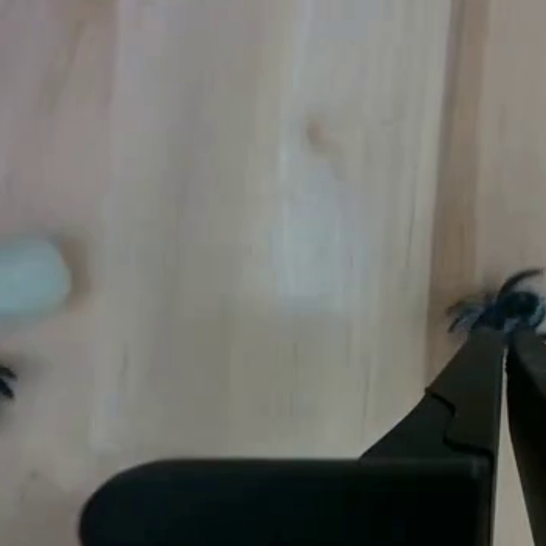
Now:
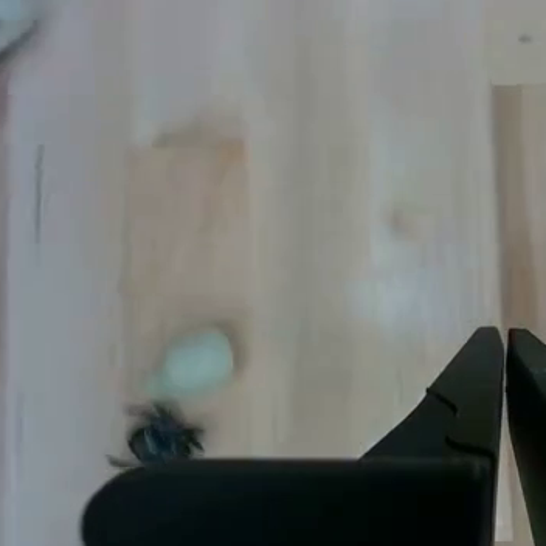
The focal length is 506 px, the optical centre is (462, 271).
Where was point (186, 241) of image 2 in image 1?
[10, 119]
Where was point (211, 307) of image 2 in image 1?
[42, 215]
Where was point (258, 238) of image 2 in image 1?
[118, 130]
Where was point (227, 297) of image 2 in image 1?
[66, 203]
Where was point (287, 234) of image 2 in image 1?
[160, 132]
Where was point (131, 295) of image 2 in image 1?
out of view
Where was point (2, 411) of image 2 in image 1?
out of view
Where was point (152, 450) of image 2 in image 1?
out of view
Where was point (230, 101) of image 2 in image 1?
out of view
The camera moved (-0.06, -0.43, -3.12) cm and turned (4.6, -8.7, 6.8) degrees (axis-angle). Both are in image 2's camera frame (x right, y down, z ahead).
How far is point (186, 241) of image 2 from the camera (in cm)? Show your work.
In image 1: (10, 119)
Lens distortion: too large to triangulate
Depth by eye: about 17.7 cm
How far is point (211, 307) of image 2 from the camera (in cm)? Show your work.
In image 1: (42, 215)
Lens distortion: too large to triangulate
Depth by eye: about 17.5 cm
